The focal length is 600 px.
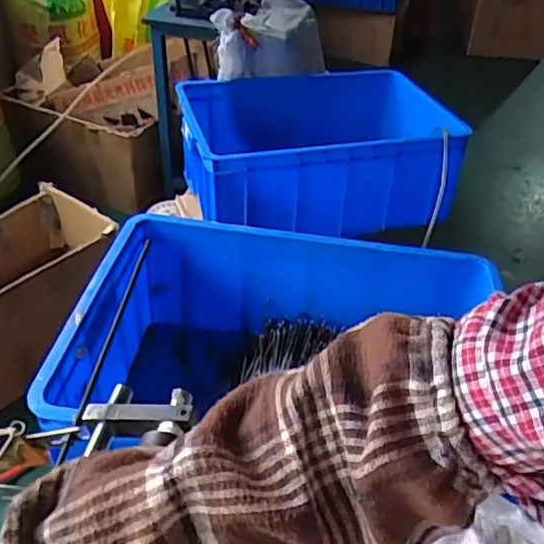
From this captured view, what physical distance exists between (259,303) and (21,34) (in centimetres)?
156.1

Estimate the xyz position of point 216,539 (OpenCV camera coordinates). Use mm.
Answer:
(-29, 144, 334)

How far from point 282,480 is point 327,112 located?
140.9cm

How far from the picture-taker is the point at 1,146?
1720 millimetres

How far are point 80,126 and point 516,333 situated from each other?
161.7cm

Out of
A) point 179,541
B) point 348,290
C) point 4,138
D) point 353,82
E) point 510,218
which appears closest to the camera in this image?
point 179,541

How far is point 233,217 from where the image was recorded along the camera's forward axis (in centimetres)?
127.8

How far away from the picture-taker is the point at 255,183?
121.5 centimetres

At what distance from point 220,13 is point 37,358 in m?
0.872

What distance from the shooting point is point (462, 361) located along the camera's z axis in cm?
31.5

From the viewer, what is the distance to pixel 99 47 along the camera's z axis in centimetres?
214.7

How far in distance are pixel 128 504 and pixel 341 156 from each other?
99.4 cm

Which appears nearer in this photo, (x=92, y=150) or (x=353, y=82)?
(x=353, y=82)

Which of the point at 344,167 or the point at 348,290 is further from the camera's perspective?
the point at 344,167

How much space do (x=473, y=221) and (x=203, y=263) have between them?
121.1 cm

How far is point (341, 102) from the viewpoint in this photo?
1604 mm

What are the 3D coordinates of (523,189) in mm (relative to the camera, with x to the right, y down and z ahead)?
(930, -304, 2178)

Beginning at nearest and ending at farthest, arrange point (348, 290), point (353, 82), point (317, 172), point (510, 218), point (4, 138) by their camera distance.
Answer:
point (348, 290) < point (317, 172) < point (353, 82) < point (4, 138) < point (510, 218)

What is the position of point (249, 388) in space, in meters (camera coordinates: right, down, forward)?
(-0.014, 0.074, 0.388)

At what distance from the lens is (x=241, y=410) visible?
1.224ft

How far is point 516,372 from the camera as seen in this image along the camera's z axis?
0.279 m

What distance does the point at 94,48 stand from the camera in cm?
215.4

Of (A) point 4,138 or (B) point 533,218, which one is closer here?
(A) point 4,138
